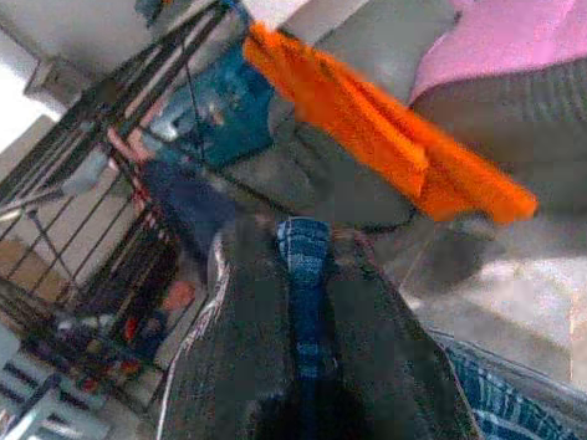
**Question:** Tell me the distance from the viewpoint to the point at (80, 169).
**Answer:** 65.6 cm

**Question:** Is the point at (573, 82) further back in the scene than the point at (374, 66)?
**Answer:** No

**Question:** Who is nearer to the camera, the point at (575, 64) or the point at (517, 127)?
**Answer:** The point at (575, 64)

